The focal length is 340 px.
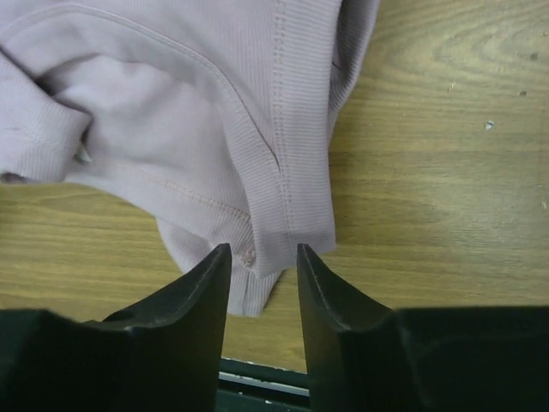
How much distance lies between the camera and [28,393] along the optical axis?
1.38 inches

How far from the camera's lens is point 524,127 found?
0.15 metres

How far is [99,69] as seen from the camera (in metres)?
0.17

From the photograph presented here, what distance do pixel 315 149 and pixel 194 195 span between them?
0.243 feet

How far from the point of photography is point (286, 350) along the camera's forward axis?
8.67 inches

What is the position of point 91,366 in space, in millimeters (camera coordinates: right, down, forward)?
(-26, 22, 46)

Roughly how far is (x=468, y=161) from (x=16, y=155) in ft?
0.76

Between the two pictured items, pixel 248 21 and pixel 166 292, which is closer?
pixel 166 292

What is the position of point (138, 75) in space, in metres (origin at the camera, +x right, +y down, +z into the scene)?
(-0.068, -0.065, 0.165)

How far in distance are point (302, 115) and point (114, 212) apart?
0.522 ft

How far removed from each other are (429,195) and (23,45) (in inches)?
8.56

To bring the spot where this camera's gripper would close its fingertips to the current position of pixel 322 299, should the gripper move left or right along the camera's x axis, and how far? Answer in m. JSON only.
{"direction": "right", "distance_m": 0.018}

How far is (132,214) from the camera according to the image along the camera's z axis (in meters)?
0.23

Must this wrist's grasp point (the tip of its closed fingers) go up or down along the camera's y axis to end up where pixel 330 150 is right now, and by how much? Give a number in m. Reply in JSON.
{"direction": "up", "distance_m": 0.050}

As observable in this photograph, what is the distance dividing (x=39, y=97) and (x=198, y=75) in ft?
0.30

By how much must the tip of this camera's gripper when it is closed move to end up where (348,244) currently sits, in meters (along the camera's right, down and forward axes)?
(0.046, 0.001, 0.038)

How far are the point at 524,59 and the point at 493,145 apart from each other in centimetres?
3.7

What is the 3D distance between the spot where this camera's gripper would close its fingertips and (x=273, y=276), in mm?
51

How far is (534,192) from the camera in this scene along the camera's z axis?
0.15 meters

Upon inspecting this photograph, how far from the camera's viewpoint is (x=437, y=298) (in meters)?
0.18

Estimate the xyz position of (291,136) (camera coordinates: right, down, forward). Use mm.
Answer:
(6, -31, 145)

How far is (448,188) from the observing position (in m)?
0.16

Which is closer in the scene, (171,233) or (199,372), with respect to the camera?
(199,372)

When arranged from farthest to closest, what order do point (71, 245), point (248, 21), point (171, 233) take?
point (71, 245) > point (171, 233) > point (248, 21)

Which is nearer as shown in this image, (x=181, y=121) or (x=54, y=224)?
(x=181, y=121)

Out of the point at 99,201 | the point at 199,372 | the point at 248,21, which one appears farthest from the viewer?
the point at 99,201

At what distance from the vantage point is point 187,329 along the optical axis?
8.0 cm
